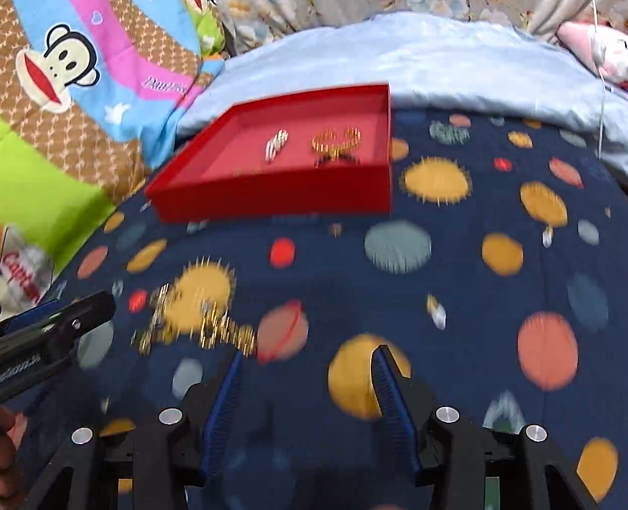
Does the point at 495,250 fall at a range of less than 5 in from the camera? no
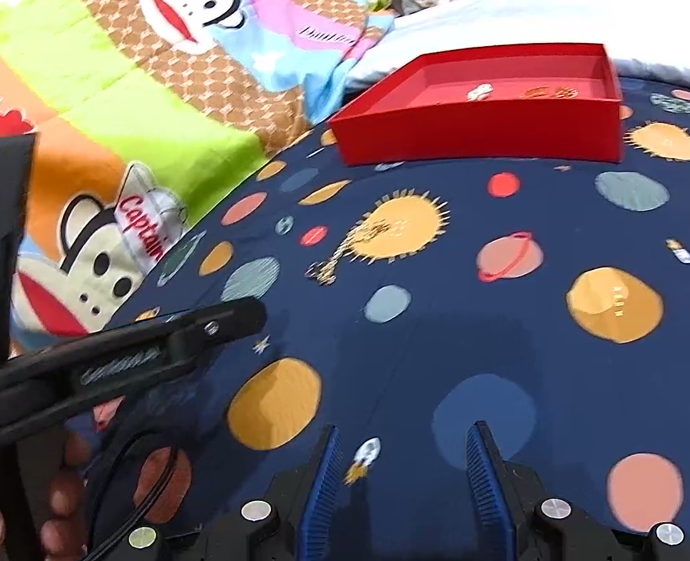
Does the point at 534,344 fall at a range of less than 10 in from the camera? yes
